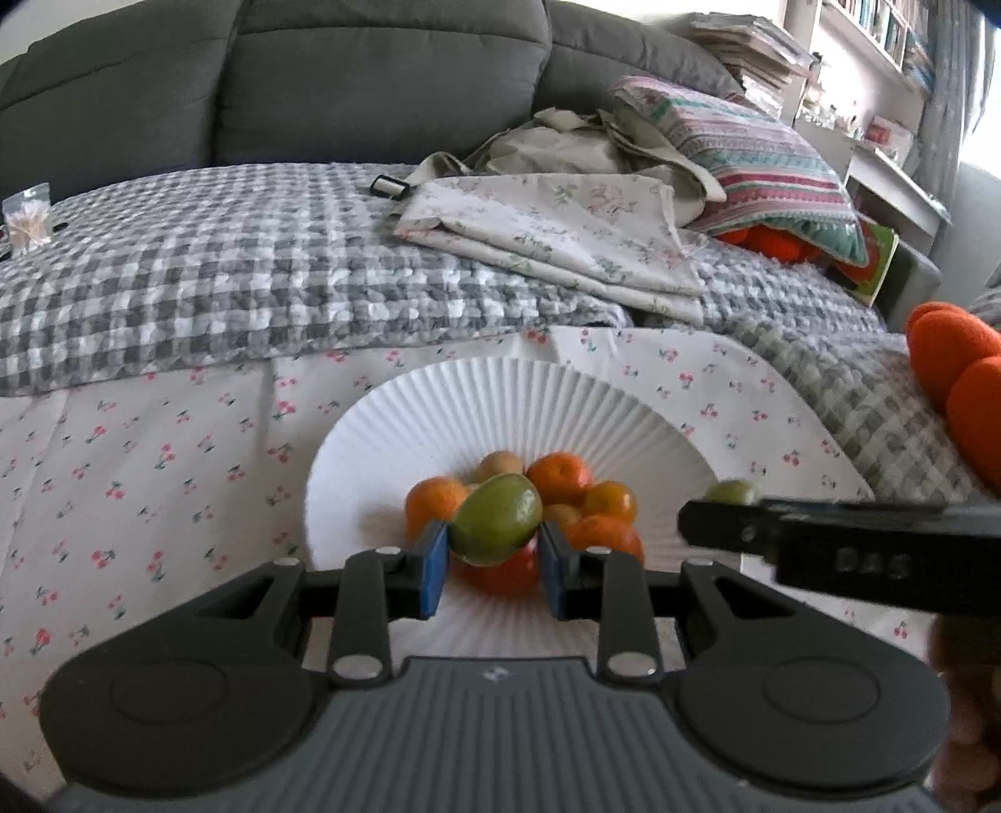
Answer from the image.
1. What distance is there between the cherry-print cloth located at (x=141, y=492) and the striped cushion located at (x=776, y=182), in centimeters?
approx 75.1 centimeters
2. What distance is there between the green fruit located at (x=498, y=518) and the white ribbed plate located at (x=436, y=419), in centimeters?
approx 13.2 centimeters
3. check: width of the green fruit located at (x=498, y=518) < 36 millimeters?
Yep.
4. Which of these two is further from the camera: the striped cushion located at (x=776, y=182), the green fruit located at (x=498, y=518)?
It's the striped cushion.
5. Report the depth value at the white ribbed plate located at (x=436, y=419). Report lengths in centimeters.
That's 26.3 centimeters.
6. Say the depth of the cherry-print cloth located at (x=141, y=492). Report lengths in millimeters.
About 216 millimeters from the camera.
